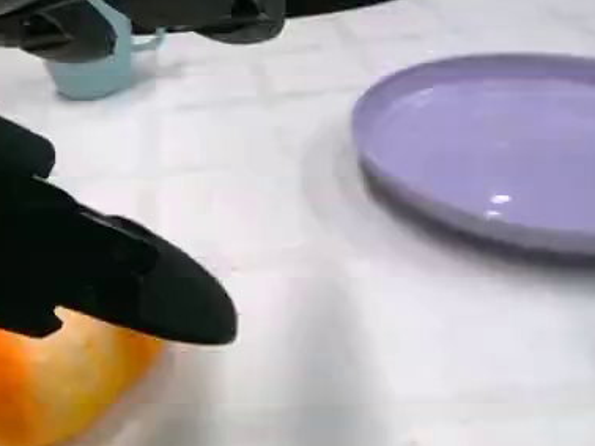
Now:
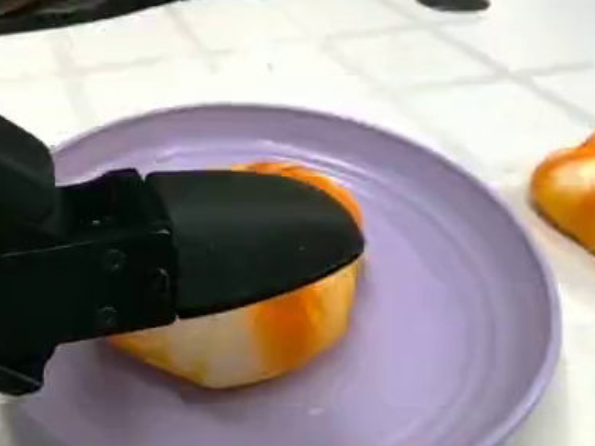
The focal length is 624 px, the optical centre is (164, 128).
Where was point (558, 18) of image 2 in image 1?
out of view
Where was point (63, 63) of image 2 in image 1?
[348, 36]
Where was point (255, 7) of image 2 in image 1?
out of view
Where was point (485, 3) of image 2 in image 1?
out of view
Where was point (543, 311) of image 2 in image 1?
out of view
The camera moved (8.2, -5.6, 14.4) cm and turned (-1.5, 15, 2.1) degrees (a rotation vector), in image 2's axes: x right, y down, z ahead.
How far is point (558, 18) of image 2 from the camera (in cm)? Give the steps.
Same point in image 1: out of view, so can't triangulate
Depth ~ 49.6 cm
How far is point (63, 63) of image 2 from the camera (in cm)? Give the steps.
Same point in image 1: (348, 36)
Lens distortion: small
Without the rotation = (348, 36) rotated by (1.5, -15, -2.1) degrees = (176, 20)
Shift in x = 176 - 63 = 113 px
Pixels from centre = 176 - 164 = 12 px
Depth = (focal length * move right - pixels from centre * move ahead) / shift = (624 * 8.2 - 12 * 14.4) / 113 = (5116.8 - 172.8) / 113 = 4944 / 113 = 43.8 cm
